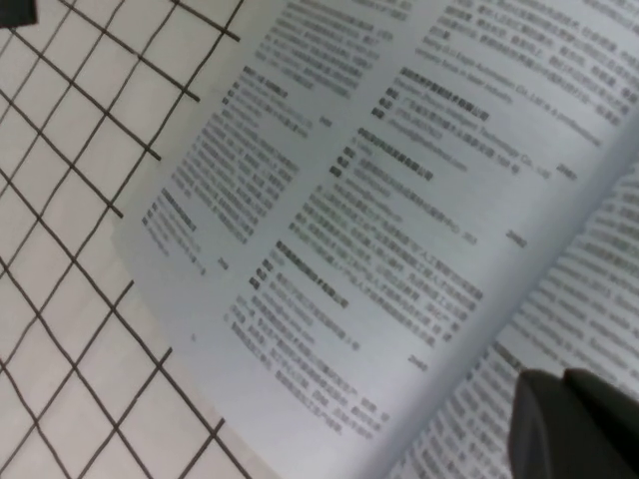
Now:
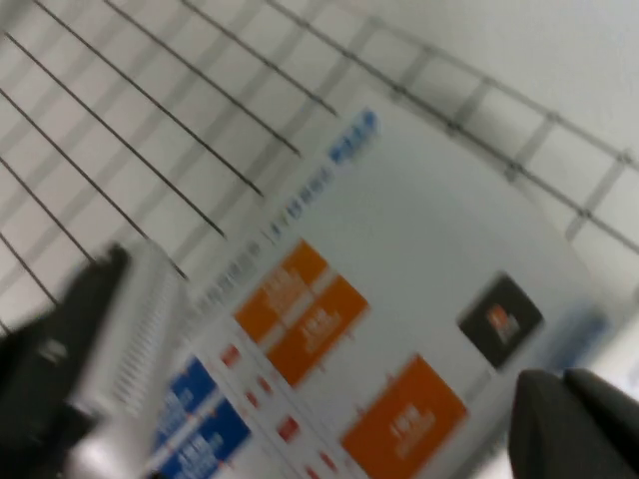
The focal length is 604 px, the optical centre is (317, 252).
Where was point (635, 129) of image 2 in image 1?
out of view
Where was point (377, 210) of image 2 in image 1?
out of view
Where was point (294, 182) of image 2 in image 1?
out of view
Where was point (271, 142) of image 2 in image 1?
out of view
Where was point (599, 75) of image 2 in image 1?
out of view
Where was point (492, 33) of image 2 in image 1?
out of view
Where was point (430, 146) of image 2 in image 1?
out of view
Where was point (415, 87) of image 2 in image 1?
out of view
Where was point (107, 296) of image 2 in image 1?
moved
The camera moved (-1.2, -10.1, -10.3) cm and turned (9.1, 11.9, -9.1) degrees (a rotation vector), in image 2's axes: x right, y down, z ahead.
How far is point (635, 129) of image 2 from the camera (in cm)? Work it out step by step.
Same point in image 1: out of view, so can't triangulate
Depth by eye ≈ 40.3 cm
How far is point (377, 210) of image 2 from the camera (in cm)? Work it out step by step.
Same point in image 1: out of view, so can't triangulate
Depth by eye ≈ 44.7 cm
